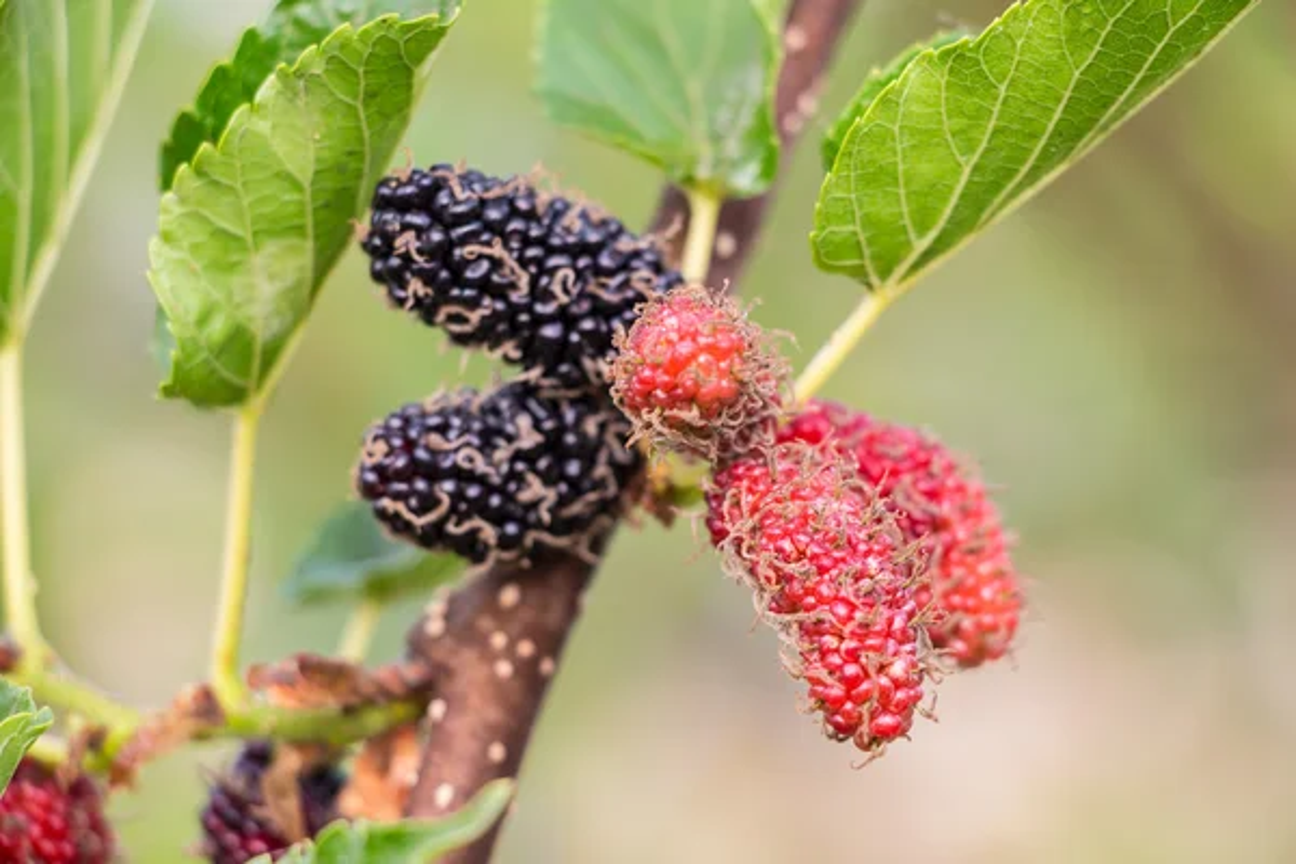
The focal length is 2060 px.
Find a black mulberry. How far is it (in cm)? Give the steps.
Location: (513, 268)
Endpoints: (372, 217), (633, 314)
Apparent size = √((633 − 372)² + (314 − 217)²) = 278 px
Actual size ≈ 2.2 cm
Depth = focal length × actual size ÷ apparent size = 2060 × 2.2 ÷ 278 = 16.3 cm
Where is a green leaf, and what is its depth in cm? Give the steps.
Location: (279, 206)
Endpoints: (167, 396), (392, 16)
Apparent size = √((392 − 167)² + (396 − 16)²) = 442 px
Actual size ≈ 3.5 cm
Depth = focal length × actual size ÷ apparent size = 2060 × 3.5 ÷ 442 = 16.3 cm
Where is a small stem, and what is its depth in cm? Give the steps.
Location: (236, 560)
Endpoints: (225, 707), (249, 402)
Apparent size = √((249 − 225)² + (707 − 402)²) = 306 px
Actual size ≈ 2.7 cm
Depth = focal length × actual size ÷ apparent size = 2060 × 2.7 ÷ 306 = 18.2 cm
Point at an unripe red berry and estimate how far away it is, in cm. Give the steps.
Location: (828, 586)
Endpoints: (761, 454), (901, 735)
Apparent size = √((901 − 761)² + (735 − 454)²) = 314 px
Actual size ≈ 2.3 cm
Depth = focal length × actual size ÷ apparent size = 2060 × 2.3 ÷ 314 = 15.1 cm
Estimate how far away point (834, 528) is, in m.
0.15
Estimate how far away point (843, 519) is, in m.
0.15
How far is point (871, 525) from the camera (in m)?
0.15
